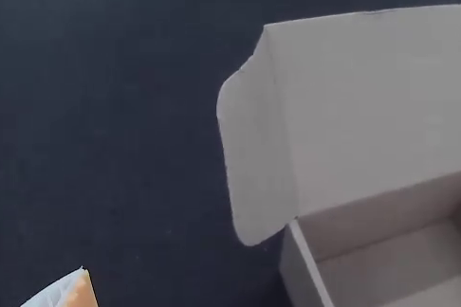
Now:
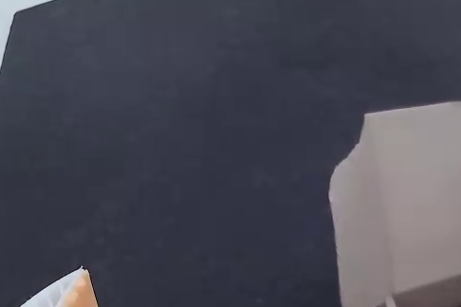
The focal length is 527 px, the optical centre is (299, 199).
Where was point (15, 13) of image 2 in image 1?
out of view
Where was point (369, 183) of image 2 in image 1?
[264, 95]
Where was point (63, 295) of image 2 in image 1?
on the gripper
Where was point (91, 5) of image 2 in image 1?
out of view
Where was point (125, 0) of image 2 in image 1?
out of view
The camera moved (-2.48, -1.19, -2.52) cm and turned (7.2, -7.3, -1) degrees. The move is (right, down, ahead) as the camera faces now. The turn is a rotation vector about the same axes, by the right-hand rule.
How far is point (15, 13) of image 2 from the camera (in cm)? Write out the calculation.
Match in image 1: out of view, so can't triangulate
Depth by eye ≈ 75.2 cm
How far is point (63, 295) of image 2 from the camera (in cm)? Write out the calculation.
Match in image 1: it moves with the camera, so can't triangulate
Depth by eye ≈ 11.2 cm
